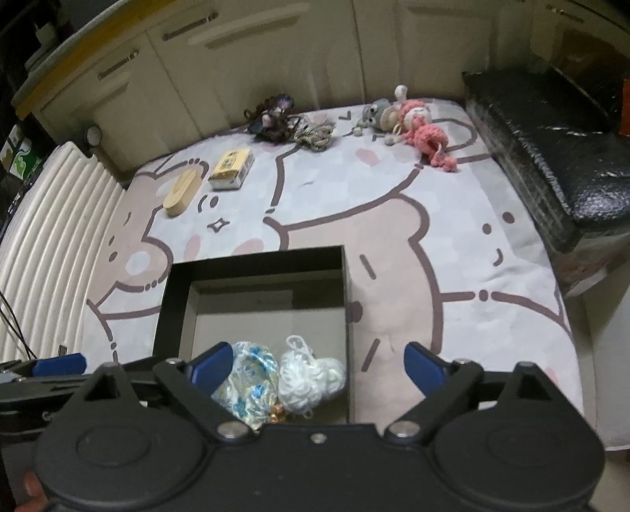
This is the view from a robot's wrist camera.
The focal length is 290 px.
Point [421, 32] or point [327, 334], which one's closer?
Options: point [327, 334] | point [421, 32]
Answer:
point [327, 334]
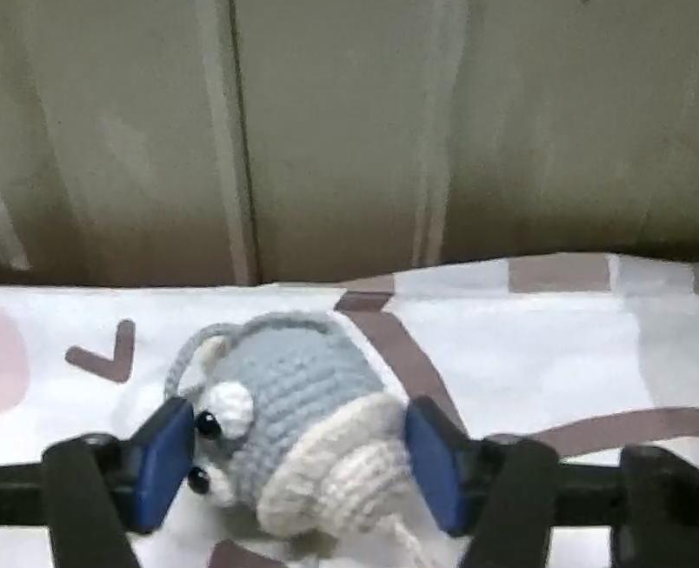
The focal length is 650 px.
Point [489, 184] or point [535, 408], which one's closer?
Options: point [535, 408] | point [489, 184]
Answer:
point [535, 408]
